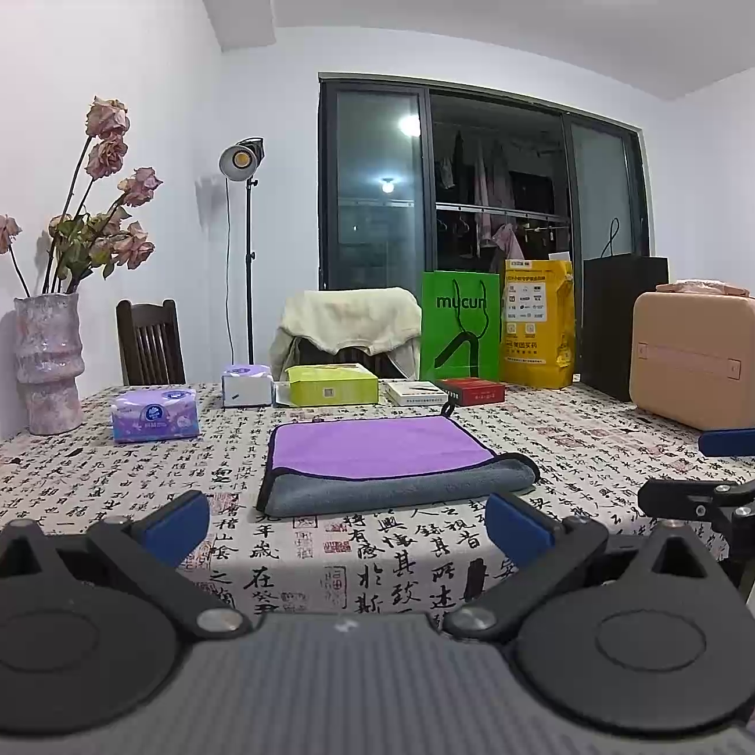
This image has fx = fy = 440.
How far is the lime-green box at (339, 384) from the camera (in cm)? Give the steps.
True size: about 16.7 cm
Endpoints: (289, 386), (377, 383)
Size in the image = sqrt((377 - 289)^2 + (386 - 383)^2) = 88 px
Distance from the camera = focal length * true size / size in the image = 440 * 16.7 / 88 = 83.5 cm
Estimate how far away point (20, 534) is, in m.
0.071
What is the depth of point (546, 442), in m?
0.583
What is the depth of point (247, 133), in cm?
208.9
